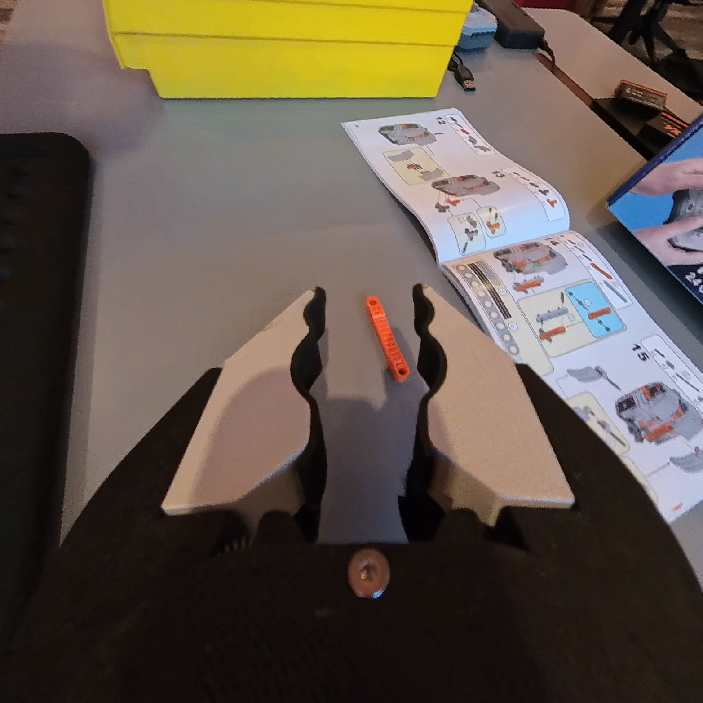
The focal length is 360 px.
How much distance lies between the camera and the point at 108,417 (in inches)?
7.31

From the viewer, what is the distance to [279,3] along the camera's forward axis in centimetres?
25.6

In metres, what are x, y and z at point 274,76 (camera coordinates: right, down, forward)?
(-0.067, -0.245, 0.306)

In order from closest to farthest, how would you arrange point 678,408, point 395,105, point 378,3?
point 678,408 < point 378,3 < point 395,105

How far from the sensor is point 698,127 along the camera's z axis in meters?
0.211

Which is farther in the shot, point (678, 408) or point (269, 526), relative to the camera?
point (678, 408)

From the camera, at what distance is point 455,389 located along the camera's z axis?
8.5cm

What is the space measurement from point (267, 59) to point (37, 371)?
291 millimetres

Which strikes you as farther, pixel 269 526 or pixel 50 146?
pixel 50 146

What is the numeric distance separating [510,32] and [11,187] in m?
0.548

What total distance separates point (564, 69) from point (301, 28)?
1.192ft

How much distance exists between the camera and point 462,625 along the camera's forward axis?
4.8cm

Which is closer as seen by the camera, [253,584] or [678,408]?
[253,584]

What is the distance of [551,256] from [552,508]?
9.36 inches

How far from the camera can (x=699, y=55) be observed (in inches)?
92.90

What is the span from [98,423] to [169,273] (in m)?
0.093

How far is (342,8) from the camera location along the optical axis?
26.5 centimetres

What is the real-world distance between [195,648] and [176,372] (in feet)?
0.553

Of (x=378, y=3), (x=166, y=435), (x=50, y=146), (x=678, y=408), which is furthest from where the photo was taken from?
(x=378, y=3)

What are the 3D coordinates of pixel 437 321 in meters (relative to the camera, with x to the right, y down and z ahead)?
(0.027, -0.010, 0.109)

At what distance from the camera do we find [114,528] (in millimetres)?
65

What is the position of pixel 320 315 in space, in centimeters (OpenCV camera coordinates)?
(-1.1, -1.4, 13.1)

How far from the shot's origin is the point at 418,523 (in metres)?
0.173
